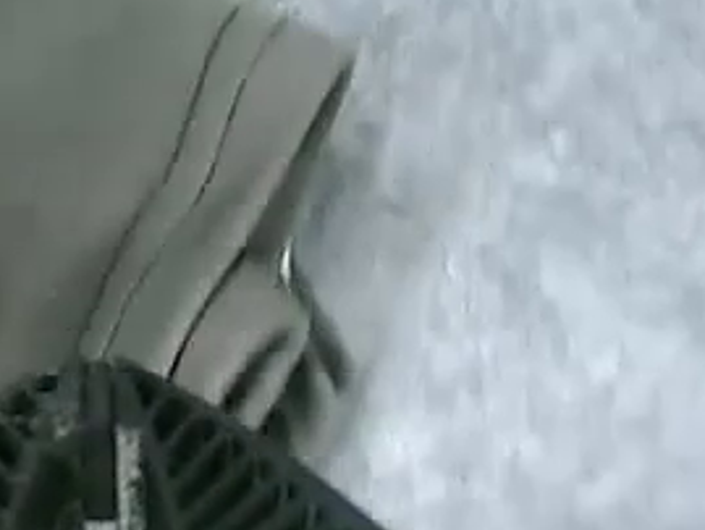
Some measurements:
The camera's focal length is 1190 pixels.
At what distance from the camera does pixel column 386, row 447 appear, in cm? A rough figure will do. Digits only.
22
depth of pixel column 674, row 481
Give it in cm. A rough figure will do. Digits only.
23
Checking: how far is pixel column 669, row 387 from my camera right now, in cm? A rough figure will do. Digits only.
23
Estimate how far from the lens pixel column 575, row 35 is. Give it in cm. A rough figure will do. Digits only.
20
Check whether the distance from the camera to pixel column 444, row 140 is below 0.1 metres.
no
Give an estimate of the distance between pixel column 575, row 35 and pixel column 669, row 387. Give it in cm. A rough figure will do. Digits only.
7
